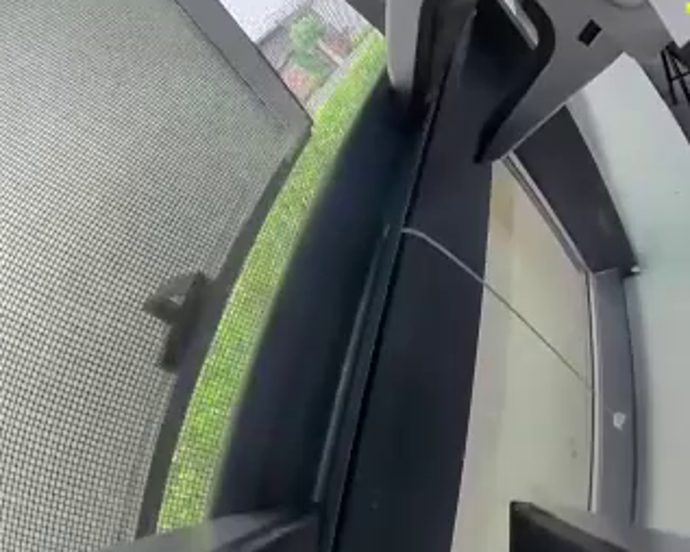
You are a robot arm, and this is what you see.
How far away from the viewer does the bar at pixel [401, 448] sit? Roughly is fine. Reply in plain English. Its depth is about 10 cm.
Tell me the depth offset from point [410, 233] to point [643, 155]. Roughly is fine. Reply in plain English. My estimate is 63 cm.
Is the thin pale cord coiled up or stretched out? Stretched out
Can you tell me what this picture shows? A tilted wrist-camera view of a dark frame with a mesh screen and green grass on one side, and a thin pale cord stretching over a light surface on the other.
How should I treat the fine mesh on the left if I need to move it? Gently, holding the frame rather than pushing the mesh.
